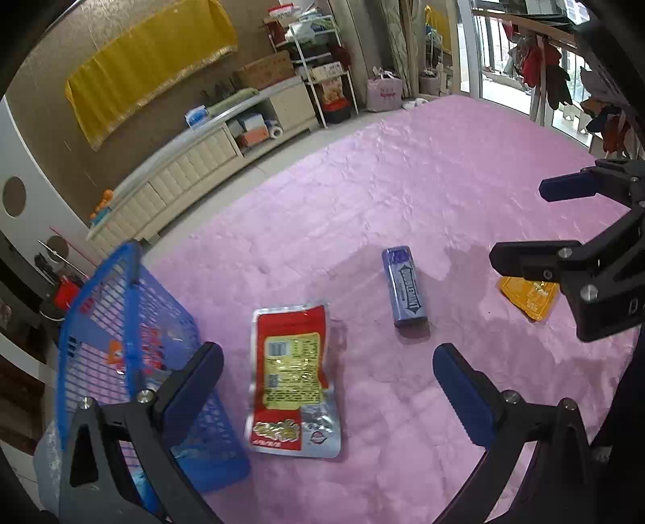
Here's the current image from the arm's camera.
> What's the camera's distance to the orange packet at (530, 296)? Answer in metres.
The camera is 0.177 metres from the orange packet at (530, 296).
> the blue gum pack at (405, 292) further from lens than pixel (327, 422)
yes
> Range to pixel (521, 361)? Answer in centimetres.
About 15.2 centimetres from the camera.
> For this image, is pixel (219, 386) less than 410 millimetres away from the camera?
yes
